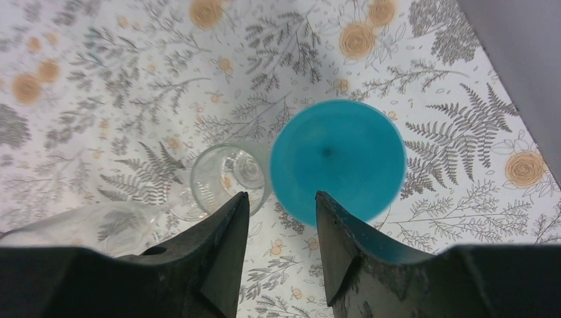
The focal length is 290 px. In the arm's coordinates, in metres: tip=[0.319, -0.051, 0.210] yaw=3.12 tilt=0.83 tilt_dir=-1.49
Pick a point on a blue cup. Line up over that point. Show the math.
Blue cup: at (337, 155)
Going straight down, the gripper lands at: (288, 188)
Error right in the picture ≈ 0.032 m
Error up in the picture ≈ 0.021 m
Picture right, in the arm's axes = (cos(yaw), sin(yaw)) = (cos(3.12), sin(3.12)) = (-1.000, 0.022)
Picture up, in the arm's axes = (-sin(yaw), cos(yaw)) = (-0.022, -1.000)
Move = error right · picture right + error up · picture up = 0.032 · (-1.000, 0.022) + 0.021 · (-0.022, -1.000) = (-0.032, -0.020) m
Goal = tip + move = (0.319, -0.051) + (-0.032, -0.020) = (0.287, -0.071) m
Distance to move = √((-0.032)² + (-0.020)²) = 0.038 m
Lined up before moving (within 0.02 m)? 0.038 ≥ 0.02, so no
